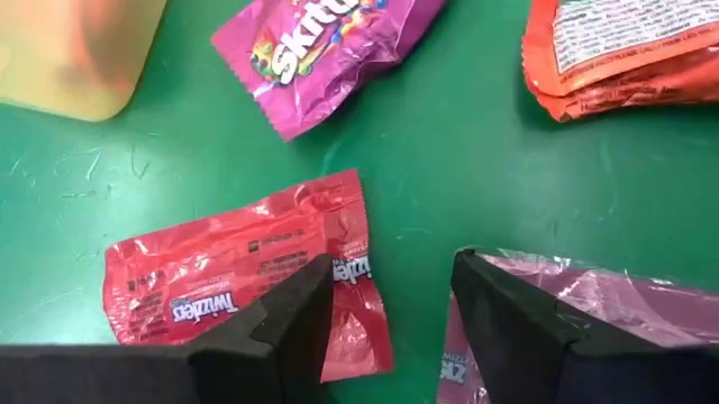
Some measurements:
Which way, left or right, should the red packet at (191, 271) be dragged across the image to reach the orange-and-white packet at (618, 54)?
[A] left [B] right
[B] right
The orange-and-white packet at (618, 54) is fixed in place; which horizontal direction should the magenta packet at (303, 48) be shifted to reach it?
[A] left [B] right
[B] right
Judging by the image, which way, down or up, should the red packet at (191, 271) go to reach the magenta packet at (303, 48)?
[A] up [B] down
[A] up
Can you tell me whether the gripper should move up or down in the image to get away from the orange-and-white packet at (618, 54)?
[A] down [B] up
[A] down
